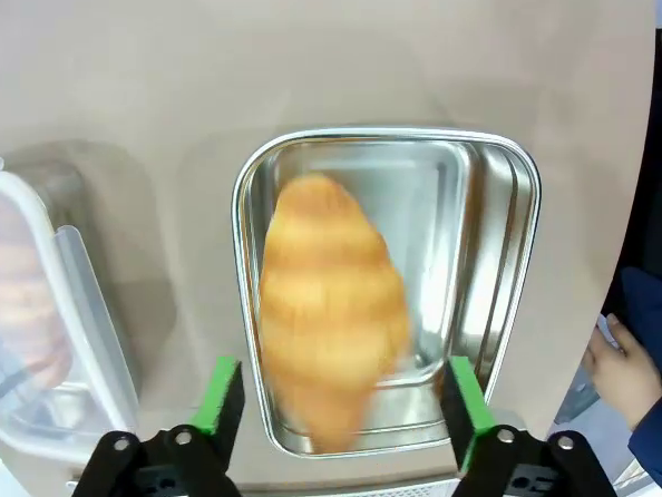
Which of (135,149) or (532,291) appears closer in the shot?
(135,149)

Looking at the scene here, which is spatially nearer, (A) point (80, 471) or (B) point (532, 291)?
(B) point (532, 291)

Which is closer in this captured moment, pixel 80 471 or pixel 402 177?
pixel 402 177

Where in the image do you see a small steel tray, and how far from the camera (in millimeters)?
[499,262], 190 millimeters

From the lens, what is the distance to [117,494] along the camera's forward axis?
7.1cm

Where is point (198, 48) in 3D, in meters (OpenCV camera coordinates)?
(-0.064, -0.096, 0.171)

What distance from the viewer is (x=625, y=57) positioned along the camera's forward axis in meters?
0.179

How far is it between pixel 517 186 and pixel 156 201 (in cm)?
18.0

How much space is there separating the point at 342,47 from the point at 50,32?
6.20 inches

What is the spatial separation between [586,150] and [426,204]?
10.9 centimetres

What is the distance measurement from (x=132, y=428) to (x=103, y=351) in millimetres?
55

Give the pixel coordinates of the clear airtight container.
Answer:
[90, 318]

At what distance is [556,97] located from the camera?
19.1 centimetres

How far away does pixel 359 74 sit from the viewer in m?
0.183

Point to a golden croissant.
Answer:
(331, 305)

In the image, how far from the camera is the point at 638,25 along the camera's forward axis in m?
0.170

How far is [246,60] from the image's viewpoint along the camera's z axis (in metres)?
0.176

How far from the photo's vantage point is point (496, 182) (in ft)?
0.596

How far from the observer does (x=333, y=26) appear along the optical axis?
0.171 meters

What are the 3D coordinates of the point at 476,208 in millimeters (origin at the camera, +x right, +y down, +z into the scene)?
(77, -21, 205)
